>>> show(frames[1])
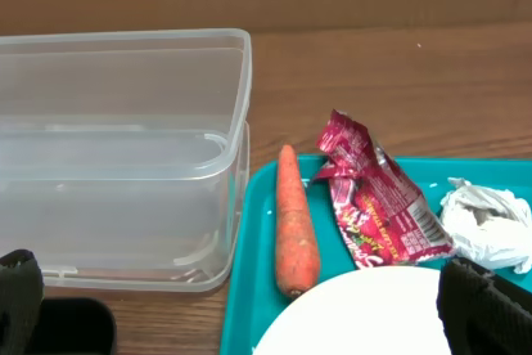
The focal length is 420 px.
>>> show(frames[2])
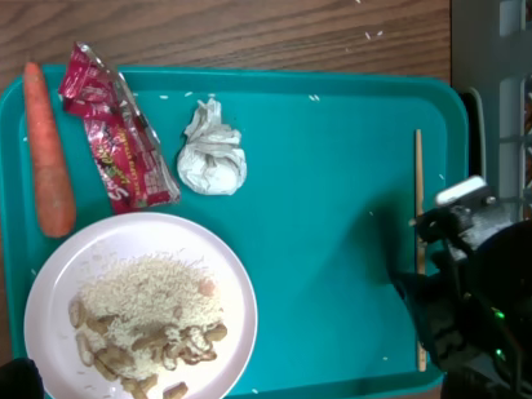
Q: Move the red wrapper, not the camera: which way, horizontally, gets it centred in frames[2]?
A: Right
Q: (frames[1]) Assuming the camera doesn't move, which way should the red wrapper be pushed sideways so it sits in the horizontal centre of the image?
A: Left
